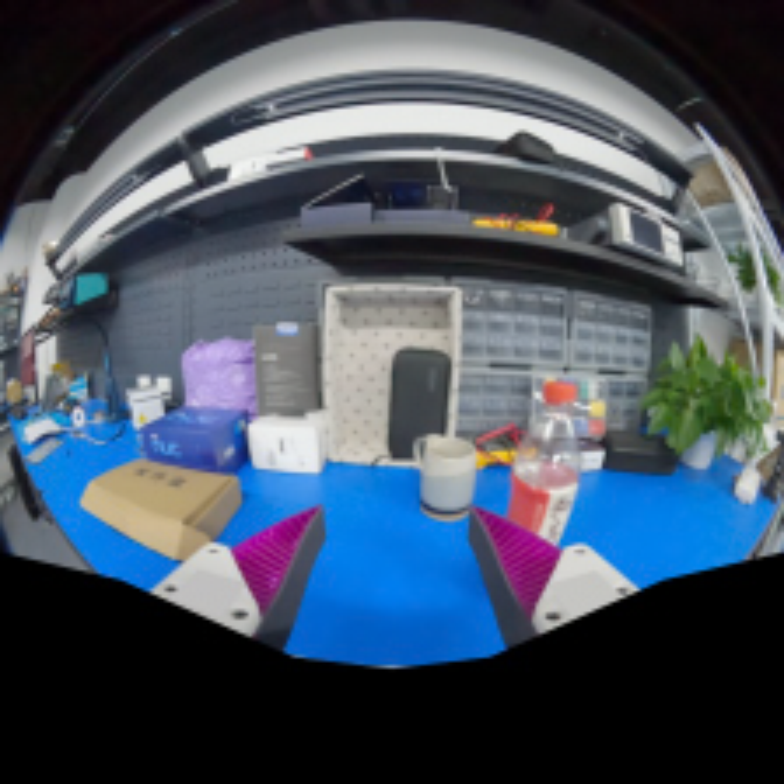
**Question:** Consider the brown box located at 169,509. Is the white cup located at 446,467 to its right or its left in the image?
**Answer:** Right.

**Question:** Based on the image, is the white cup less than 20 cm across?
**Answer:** Yes.

